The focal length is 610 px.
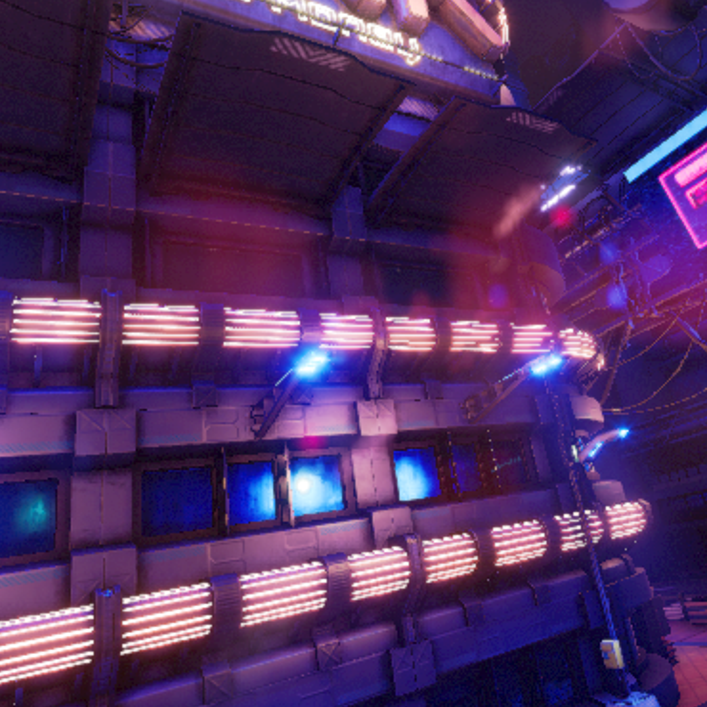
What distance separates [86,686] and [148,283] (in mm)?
6629

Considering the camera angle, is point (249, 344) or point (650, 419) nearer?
point (249, 344)

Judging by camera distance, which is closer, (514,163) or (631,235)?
(514,163)

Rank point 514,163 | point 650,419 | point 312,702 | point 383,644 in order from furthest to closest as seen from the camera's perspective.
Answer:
point 650,419 → point 514,163 → point 383,644 → point 312,702

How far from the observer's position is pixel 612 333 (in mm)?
21741

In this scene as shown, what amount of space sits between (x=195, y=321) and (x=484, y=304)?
26.6 feet

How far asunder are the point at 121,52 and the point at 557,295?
45.8ft

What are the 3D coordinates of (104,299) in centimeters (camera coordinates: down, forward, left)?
(-95, 1094, 402)

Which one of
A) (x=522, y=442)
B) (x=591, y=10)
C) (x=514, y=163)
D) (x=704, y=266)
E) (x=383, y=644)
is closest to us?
(x=383, y=644)

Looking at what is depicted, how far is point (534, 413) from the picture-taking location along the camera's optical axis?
1515 cm

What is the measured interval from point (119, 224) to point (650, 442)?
4117 cm

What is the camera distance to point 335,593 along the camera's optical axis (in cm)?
1077

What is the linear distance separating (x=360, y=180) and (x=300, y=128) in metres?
3.72

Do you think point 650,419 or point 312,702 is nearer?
point 312,702

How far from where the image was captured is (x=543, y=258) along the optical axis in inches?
690

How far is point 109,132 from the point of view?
1355cm

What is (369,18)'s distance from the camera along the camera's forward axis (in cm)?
1605

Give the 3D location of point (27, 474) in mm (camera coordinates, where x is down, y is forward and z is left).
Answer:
(1888, 10998, 5085)

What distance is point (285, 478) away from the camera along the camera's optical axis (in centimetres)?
1255

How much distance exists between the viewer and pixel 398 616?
38.8 ft

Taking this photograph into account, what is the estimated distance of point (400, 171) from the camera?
45.3 feet

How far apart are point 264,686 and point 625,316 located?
1593 centimetres

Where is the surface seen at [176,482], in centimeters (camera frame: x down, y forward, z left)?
(229, 1200, 308)
